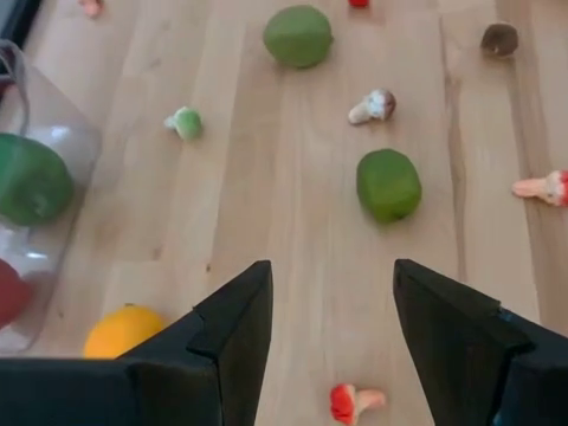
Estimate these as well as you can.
[INFO] depth to the lime at pixel (389, 185): 26 cm.
[INFO] pixel (166, 350) camera depth: 6 cm.
[INFO] distance from camera to pixel (107, 342): 26 cm.
[INFO] farther one between pixel (524, 247) and pixel (1, 279): Pixel (1, 279).
[INFO] camera proximity pixel (438, 218) vs pixel (152, 282): Pixel (438, 218).
